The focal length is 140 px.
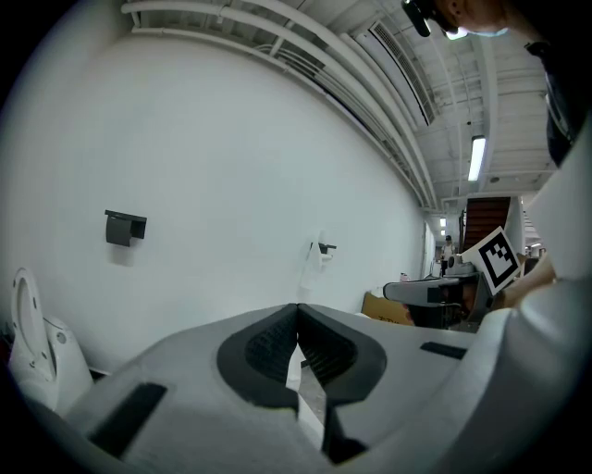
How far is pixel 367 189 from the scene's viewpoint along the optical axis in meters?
1.42

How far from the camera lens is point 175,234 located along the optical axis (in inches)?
21.75

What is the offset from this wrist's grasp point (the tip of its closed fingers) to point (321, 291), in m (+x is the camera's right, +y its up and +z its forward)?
(0.195, -0.387, 0.951)

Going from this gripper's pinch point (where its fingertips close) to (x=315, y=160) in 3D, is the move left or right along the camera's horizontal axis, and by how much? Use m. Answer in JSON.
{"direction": "right", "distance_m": 0.148}

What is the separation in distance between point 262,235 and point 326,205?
574mm

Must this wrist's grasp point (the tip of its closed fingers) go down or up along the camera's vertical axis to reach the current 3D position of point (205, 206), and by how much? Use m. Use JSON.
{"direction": "up", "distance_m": 0.201}

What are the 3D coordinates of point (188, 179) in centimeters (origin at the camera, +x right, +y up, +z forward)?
(-54.1, 28.6, 57.1)

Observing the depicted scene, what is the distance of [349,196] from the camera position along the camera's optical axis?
123.1 centimetres

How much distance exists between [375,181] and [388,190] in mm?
465

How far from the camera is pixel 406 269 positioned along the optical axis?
7.742ft

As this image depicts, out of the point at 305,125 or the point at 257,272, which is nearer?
the point at 257,272

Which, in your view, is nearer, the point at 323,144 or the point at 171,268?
the point at 171,268

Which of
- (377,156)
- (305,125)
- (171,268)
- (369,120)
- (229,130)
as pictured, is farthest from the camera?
(377,156)

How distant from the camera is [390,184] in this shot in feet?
6.02

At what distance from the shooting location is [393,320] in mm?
1094

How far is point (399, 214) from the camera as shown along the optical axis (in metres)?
2.00

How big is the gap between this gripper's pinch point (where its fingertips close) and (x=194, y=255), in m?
0.71

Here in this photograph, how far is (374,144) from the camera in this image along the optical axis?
1.60 meters

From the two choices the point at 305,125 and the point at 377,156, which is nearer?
the point at 305,125

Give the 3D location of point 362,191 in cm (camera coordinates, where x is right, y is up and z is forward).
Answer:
(69.7, 47.3, 135.5)

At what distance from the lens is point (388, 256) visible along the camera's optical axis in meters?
1.78

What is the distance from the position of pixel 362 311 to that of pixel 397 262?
1.17 meters

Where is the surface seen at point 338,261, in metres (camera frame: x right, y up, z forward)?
(0.361, -0.219, 1.158)

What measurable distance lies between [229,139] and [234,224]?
500 millimetres

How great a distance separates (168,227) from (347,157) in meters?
1.50

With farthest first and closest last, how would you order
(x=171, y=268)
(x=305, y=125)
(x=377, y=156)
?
(x=377, y=156) > (x=305, y=125) > (x=171, y=268)

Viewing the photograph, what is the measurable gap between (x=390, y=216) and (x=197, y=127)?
230.5cm
